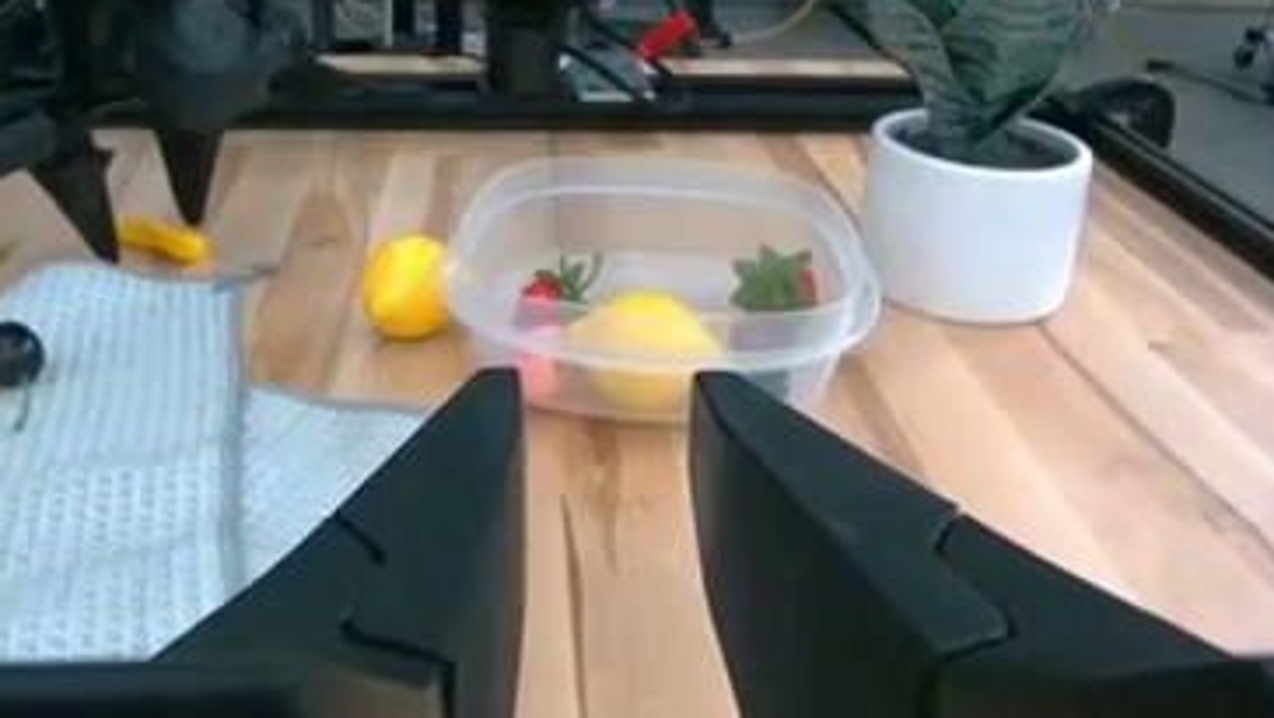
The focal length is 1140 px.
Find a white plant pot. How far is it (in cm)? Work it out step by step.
Pixel: (971, 229)
Edges: (862, 206), (1081, 232)
Apparent span = √((1081 - 862)² + (232 - 206)²) = 221 px
Physical span ≈ 9.4 cm
Distance = focal length · physical span / apparent span = 1140 · 9.4 / 221 = 48.5 cm
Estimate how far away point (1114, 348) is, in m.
0.490
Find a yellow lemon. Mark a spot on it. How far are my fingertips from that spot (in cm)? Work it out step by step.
Where the fingertips would meet: at (638, 419), depth ≈ 10.9 cm
Yellow lemon: at (404, 299), depth ≈ 46.8 cm
Ahead = object depth - fingertip depth = 46.8 - 10.9 = 35.9 cm
Right of the fingertips ≈ -6.1 cm
Down from the fingertips ≈ 1.2 cm
Total distance = √(ahead² + right² + down²) = √(35.9² + (-6.1)² + 1.2²) = 36.4 cm
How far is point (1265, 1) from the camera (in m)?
4.576
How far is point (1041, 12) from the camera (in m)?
0.454
